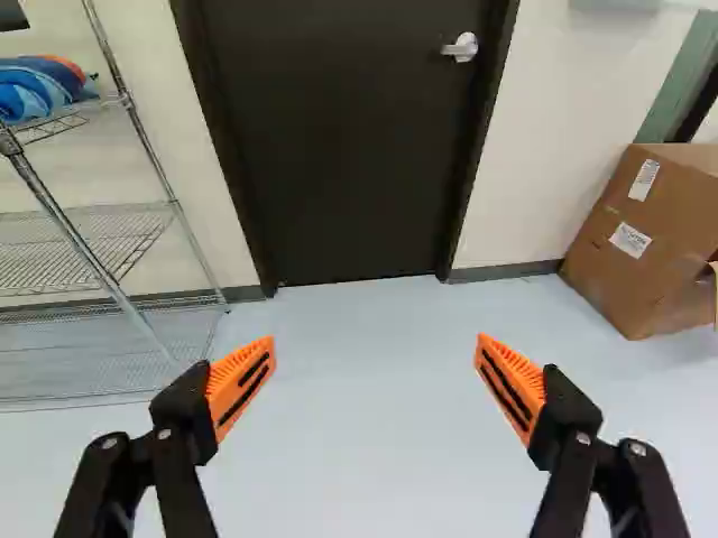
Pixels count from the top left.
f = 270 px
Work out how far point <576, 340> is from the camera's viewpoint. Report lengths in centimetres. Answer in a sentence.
Point <576, 340> appears at a camera distance of 118.9 centimetres.
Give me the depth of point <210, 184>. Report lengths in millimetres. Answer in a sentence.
The distance between the lens and point <210, 184> is 1062 millimetres.
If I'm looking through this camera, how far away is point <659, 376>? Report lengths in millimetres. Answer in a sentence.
Point <659, 376> has a depth from the camera of 1051 millimetres.
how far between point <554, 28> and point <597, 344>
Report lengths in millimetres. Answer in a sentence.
The real-world distance between point <554, 28> and point <597, 344> is approximately 1217 millimetres.
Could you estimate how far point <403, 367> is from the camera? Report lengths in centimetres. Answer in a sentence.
Point <403, 367> has a depth from the camera of 107.7 centimetres.
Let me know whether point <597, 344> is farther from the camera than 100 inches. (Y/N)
N.
